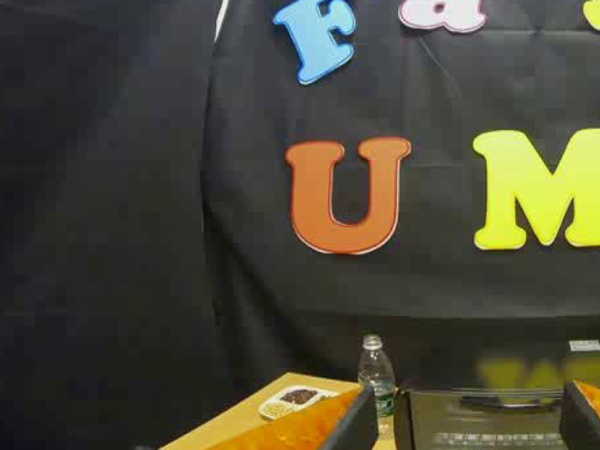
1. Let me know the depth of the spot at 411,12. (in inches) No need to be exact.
34 in.
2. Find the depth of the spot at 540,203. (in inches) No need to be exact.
28 in.
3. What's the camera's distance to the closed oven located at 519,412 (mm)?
374 mm.
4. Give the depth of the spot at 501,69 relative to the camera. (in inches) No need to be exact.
30 in.
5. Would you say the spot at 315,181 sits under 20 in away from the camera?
No.
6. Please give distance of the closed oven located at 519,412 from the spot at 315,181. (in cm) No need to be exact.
70 cm.
